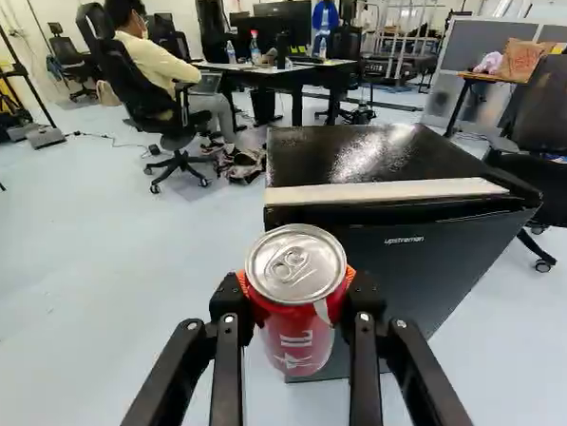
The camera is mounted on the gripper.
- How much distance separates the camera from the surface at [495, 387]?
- 75.2 centimetres
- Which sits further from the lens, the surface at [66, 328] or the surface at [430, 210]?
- the surface at [66, 328]
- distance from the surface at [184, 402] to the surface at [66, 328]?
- 140.1 centimetres
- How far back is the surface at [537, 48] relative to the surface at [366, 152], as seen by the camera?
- 131.5 centimetres
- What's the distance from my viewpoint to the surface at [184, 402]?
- 10.4 centimetres
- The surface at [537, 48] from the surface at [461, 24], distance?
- 95.8 centimetres
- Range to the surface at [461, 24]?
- 247.5 centimetres
